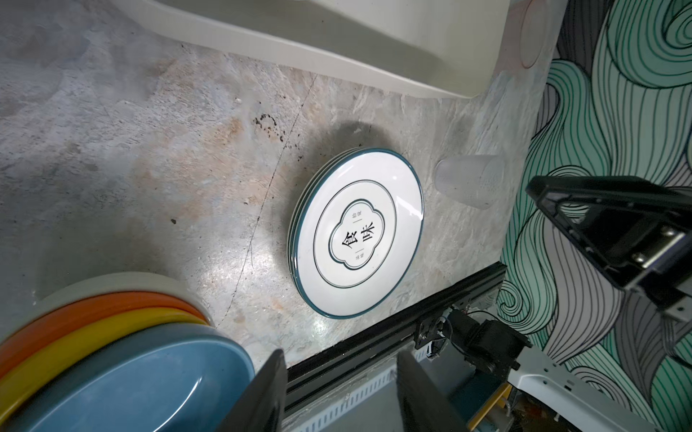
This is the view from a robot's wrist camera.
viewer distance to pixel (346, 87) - 26.3 cm
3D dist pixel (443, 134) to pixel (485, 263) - 38.8 cm
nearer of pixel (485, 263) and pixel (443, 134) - pixel (443, 134)
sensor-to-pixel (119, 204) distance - 18.0 cm
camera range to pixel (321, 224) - 27.0 cm
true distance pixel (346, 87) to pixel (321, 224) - 14.2 cm
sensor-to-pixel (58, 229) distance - 16.5 cm
